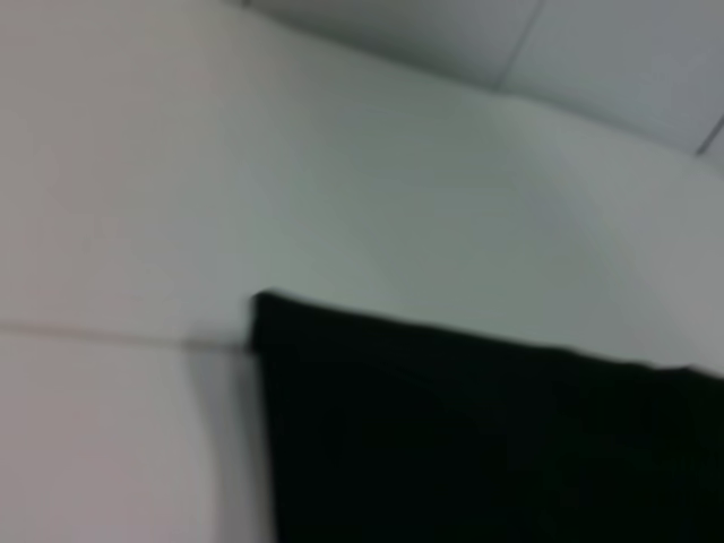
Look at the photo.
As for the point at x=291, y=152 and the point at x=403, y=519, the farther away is the point at x=291, y=152.
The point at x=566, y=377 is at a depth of forty-five centimetres.
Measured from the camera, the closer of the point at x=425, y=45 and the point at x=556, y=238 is the point at x=556, y=238.
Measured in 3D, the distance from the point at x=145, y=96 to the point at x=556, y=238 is thirty-eight centimetres.
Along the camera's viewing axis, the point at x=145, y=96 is fifty-three centimetres out.
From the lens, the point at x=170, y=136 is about fifty centimetres away.
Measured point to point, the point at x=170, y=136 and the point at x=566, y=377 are thirty-two centimetres apart.
